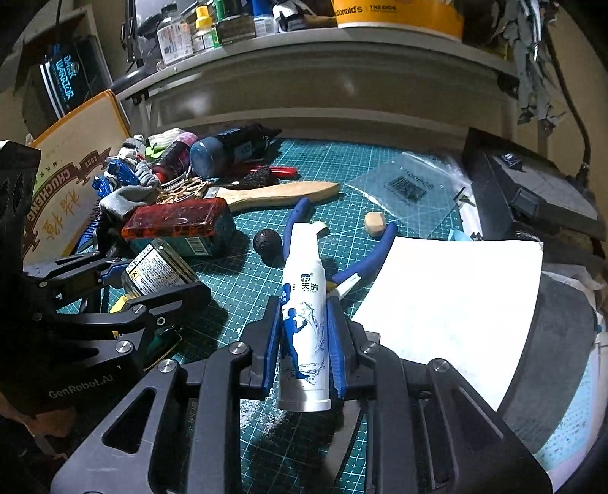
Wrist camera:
depth reading for the white sheet at x=456, y=296: 9.4cm
depth reading for point x=254, y=192: 20.0cm
depth reading for the white tube at x=304, y=266: 11.9cm
depth reading for point x=367, y=178: 21.0cm
